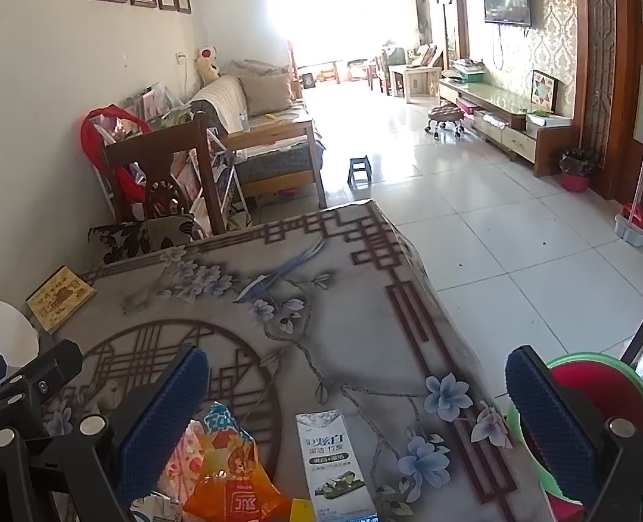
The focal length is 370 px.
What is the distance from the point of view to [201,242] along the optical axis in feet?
2.540

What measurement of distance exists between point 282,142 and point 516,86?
216.7 centimetres

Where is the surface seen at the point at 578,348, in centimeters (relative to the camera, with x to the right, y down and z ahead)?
(99.7, 36.0, 115.3)

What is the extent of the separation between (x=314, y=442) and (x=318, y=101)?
506.1cm

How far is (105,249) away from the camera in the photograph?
920mm

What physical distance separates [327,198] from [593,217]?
1.764 metres

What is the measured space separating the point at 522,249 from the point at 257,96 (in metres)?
2.783

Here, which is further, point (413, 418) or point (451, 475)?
point (413, 418)

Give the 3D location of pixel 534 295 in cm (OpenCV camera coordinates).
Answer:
(94.0, 16.4, 143.0)

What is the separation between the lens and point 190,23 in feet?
8.444

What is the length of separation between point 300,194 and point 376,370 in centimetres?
219.1

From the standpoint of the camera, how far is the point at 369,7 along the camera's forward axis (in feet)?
14.282

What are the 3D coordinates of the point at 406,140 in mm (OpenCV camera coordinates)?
(772, -1112, 3184)

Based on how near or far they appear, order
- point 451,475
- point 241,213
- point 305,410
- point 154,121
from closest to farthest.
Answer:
point 451,475 < point 305,410 < point 154,121 < point 241,213

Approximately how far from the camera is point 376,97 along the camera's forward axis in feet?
14.911

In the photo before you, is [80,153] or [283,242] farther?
[80,153]

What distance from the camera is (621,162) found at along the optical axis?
168.9 centimetres

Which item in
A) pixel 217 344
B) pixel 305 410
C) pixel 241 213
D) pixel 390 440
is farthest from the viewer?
pixel 241 213

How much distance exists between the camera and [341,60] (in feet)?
15.888

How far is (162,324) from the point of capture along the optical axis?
22.86 inches

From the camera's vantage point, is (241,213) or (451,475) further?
(241,213)

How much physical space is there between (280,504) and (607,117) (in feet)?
8.487

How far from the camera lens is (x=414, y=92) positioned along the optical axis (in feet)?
13.983
